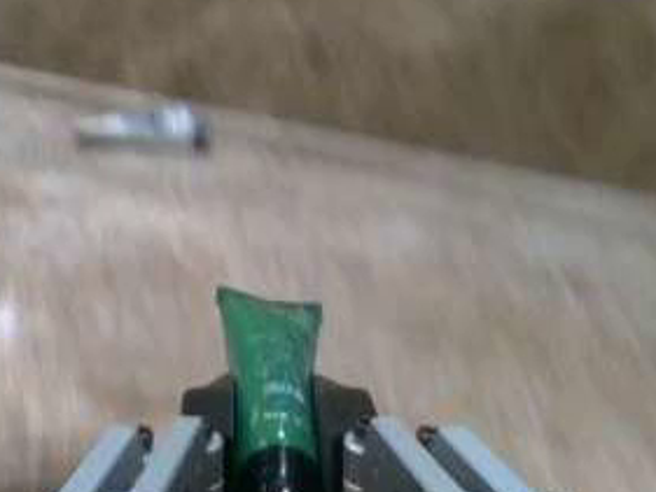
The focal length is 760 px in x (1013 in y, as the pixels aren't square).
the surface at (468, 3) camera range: 0.61 m
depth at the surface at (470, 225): 0.55 m
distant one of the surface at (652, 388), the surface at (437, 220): the surface at (437, 220)
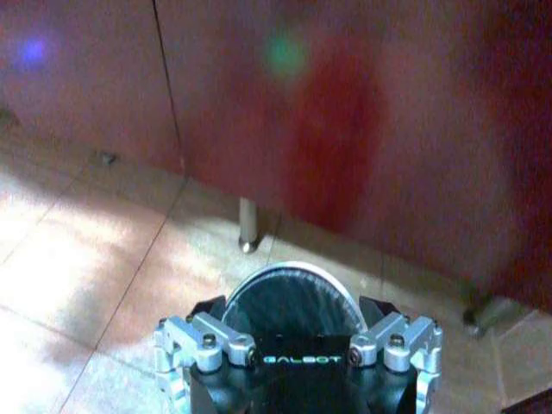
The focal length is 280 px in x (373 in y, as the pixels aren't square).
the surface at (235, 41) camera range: 0.40 m
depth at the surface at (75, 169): 0.84 m
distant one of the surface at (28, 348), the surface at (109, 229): the surface at (109, 229)
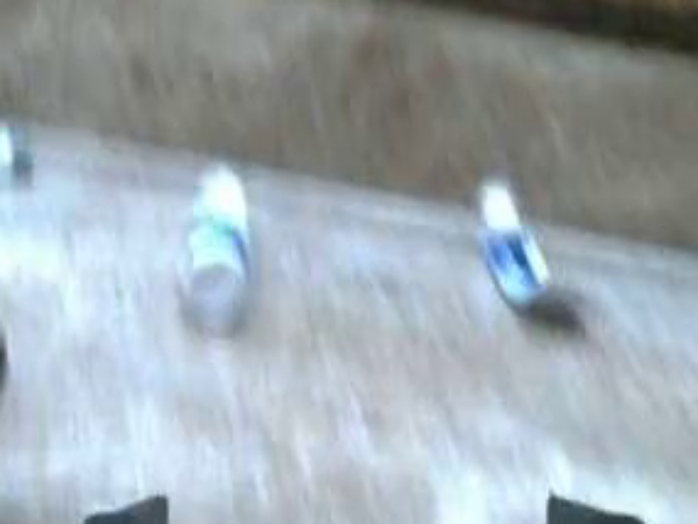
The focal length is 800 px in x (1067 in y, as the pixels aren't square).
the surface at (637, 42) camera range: 0.65 m
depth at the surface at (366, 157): 0.68 m
